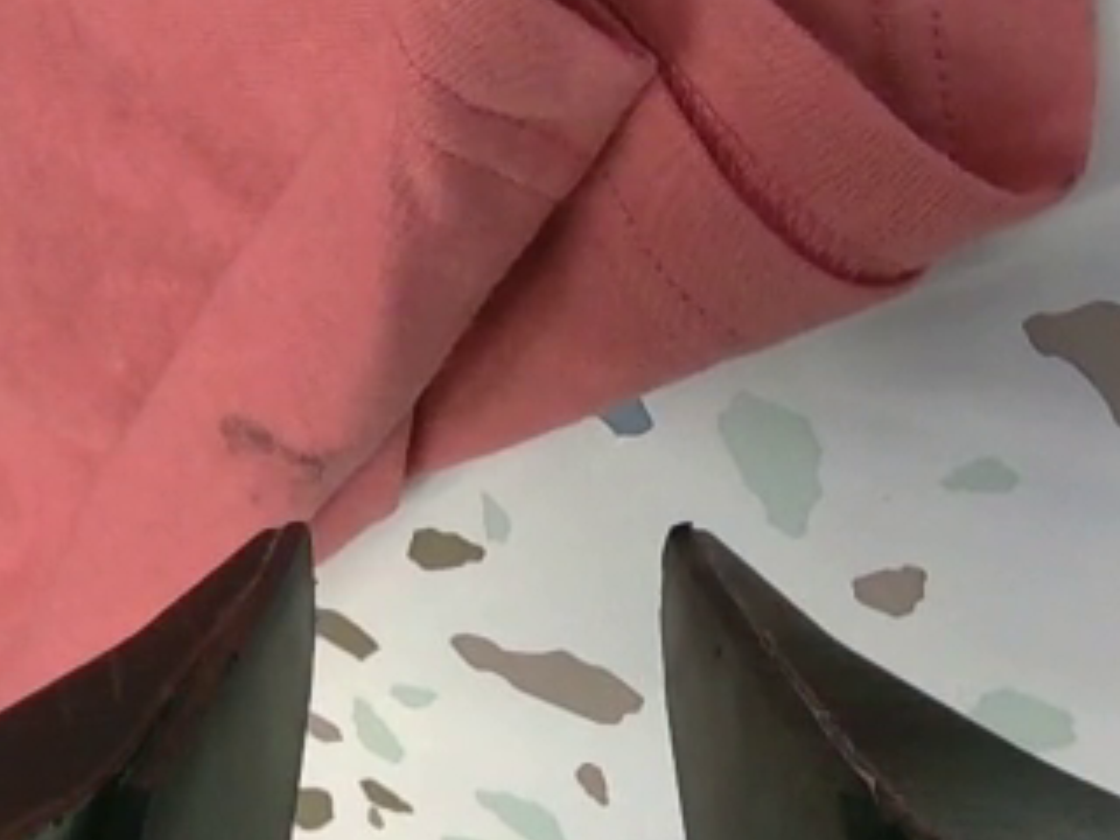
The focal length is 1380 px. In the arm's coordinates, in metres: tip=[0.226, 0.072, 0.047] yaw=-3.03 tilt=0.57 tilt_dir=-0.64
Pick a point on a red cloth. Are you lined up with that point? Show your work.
Red cloth: pixel (54, 57)
Going straight down, the gripper lands at: (597, 421)
Offset right in the image ≈ -0.085 m
Offset up in the image ≈ 0.037 m
Image right, in the arm's axes = (cos(yaw), sin(yaw)) = (cos(-3.03), sin(-3.03)) = (-0.994, -0.111)
Image up, in the arm's axes = (-sin(yaw), cos(yaw)) = (0.111, -0.994)
Move = offset right × image right + offset up × image up = -0.085 × (-0.994, -0.111) + 0.037 × (0.111, -0.994) = (0.089, -0.027) m
Target = tip + move = (0.226, 0.072) + (0.089, -0.027) = (0.315, 0.045) m
Length of the move = √(0.089² + (-0.027)²) = 0.093 m
Lined up (within 0.02 m)? 0.093 ≥ 0.02, so no
